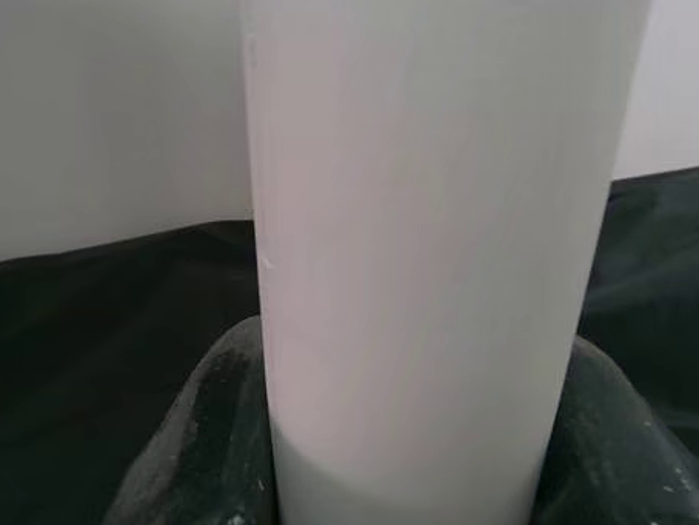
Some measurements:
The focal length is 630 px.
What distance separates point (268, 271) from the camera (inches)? 2.4 inches
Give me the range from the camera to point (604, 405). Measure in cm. 6.6 centimeters
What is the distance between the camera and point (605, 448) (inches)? 2.4 inches
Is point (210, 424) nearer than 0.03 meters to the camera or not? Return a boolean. false
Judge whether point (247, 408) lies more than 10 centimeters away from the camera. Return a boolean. false
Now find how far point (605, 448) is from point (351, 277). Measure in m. 0.031 meters
